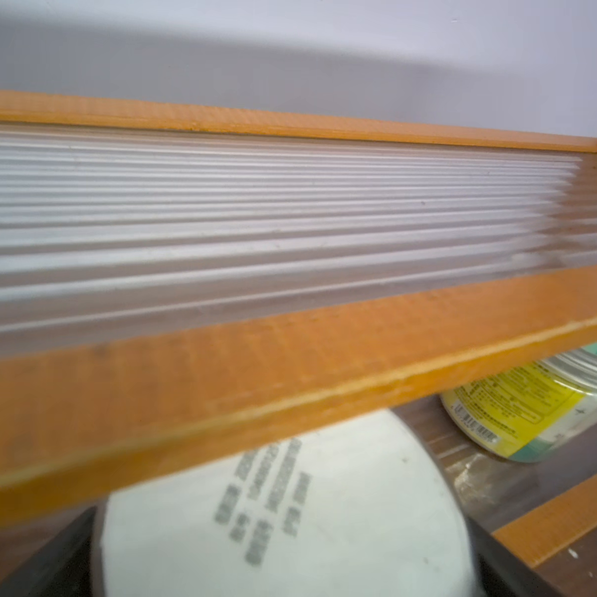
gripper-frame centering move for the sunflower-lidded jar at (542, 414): 15.4 cm right, 4.1 cm down
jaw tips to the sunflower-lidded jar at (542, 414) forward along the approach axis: 8.4 cm
